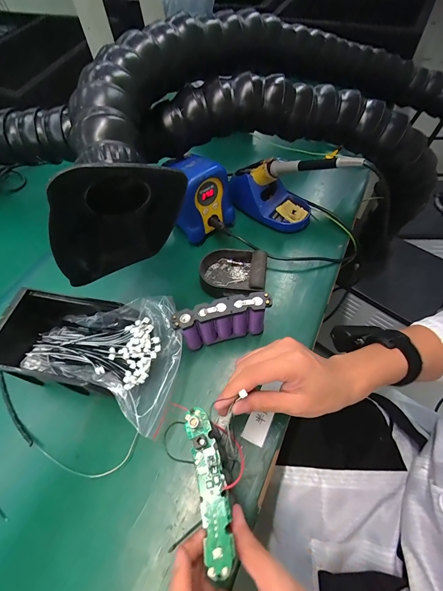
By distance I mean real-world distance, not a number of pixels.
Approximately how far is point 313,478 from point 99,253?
1.355ft

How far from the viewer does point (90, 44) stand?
62.6 cm

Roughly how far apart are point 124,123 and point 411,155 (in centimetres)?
43.6

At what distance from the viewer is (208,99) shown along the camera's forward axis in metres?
0.418

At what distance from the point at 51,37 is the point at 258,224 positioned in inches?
44.03

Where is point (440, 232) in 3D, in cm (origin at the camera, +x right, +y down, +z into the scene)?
(66.1, -19.1, 85.4)

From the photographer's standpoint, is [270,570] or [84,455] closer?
[270,570]

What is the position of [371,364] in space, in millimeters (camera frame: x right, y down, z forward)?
(168, 77, 319)

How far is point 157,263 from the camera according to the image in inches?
19.60

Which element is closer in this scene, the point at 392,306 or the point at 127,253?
the point at 127,253

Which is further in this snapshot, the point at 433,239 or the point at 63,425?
the point at 433,239

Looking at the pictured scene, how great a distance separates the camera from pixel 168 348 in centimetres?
33.9

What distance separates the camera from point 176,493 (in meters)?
0.302

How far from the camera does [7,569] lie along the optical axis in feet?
0.919

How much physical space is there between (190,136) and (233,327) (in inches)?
11.55

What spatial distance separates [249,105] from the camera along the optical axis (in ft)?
1.348

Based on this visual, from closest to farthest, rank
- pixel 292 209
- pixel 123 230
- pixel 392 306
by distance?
1. pixel 123 230
2. pixel 292 209
3. pixel 392 306

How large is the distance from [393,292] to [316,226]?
0.404 meters

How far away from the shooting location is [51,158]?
434mm

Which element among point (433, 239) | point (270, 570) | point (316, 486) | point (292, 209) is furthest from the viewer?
point (433, 239)

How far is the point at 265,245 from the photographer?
0.523 m

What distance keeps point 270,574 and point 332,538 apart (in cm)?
19.9

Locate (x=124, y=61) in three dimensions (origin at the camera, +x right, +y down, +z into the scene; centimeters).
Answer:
(-11.5, -27.8, 33.7)
